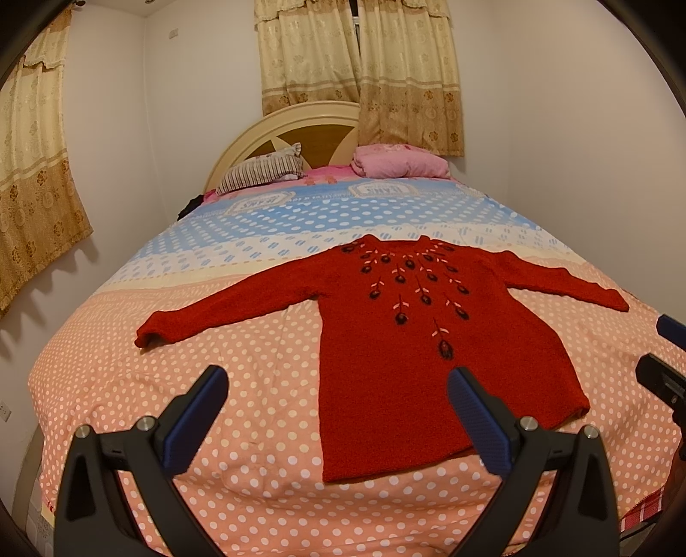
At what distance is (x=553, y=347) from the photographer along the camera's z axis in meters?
0.283

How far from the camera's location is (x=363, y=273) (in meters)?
0.508

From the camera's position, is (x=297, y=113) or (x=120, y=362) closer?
(x=120, y=362)

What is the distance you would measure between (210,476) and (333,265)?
443 millimetres

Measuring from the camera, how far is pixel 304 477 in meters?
0.213

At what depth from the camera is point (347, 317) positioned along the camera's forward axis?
1.293ft

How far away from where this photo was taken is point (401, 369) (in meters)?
0.304

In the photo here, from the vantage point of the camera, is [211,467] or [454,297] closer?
[211,467]

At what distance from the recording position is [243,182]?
1.566 m

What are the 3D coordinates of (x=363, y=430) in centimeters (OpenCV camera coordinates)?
(3.0, 14.3, 24.4)

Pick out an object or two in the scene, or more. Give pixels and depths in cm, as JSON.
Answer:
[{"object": "pink pillow", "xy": [399, 166], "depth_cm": 134.1}, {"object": "small red knit sweater", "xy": [412, 350], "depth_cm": 32.4}, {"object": "striped pillow", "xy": [261, 173], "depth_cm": 155.7}, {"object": "bed", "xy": [258, 471], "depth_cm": 22.2}]

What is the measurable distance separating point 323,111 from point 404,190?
1.052 metres

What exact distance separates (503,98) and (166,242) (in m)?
2.582

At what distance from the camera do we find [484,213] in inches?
31.54

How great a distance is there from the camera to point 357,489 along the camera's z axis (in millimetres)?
202

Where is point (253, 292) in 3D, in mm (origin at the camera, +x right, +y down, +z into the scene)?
(-158, -2, 488)

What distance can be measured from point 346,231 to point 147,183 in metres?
2.039
